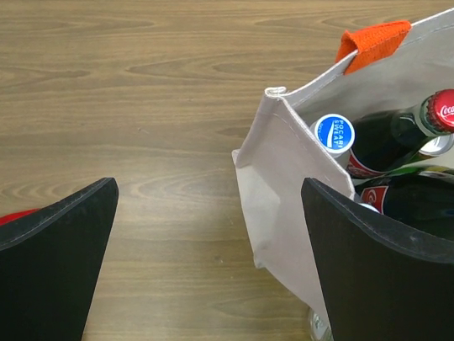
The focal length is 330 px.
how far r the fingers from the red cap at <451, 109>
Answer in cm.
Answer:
16.1 cm
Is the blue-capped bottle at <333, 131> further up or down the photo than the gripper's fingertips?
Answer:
Up
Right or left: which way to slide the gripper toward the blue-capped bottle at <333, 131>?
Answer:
Right
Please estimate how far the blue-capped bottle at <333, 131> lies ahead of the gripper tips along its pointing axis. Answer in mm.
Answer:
75 mm
